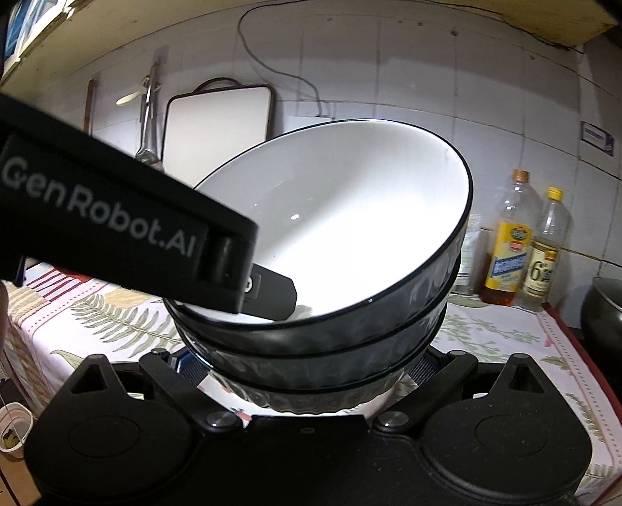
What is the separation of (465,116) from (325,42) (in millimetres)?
301

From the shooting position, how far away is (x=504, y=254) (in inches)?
17.11

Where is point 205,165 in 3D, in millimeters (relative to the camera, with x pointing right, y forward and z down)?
(-211, 557, -220)

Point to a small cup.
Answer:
[13, 428]

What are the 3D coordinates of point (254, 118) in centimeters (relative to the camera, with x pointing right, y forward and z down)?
(-10.1, 50.6, -29.6)

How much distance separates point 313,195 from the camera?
137mm

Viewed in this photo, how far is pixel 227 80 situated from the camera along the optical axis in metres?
0.506

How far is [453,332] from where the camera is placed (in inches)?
15.20

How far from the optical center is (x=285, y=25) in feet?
1.429

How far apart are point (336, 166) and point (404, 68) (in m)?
0.465

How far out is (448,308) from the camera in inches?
17.61

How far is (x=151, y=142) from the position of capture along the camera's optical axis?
0.589 m

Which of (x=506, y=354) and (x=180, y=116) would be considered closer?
(x=506, y=354)

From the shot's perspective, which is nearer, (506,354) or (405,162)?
(405,162)

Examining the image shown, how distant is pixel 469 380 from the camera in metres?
0.074

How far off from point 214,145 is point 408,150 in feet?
1.753

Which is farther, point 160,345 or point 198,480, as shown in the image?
point 160,345

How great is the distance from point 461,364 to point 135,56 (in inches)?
36.17
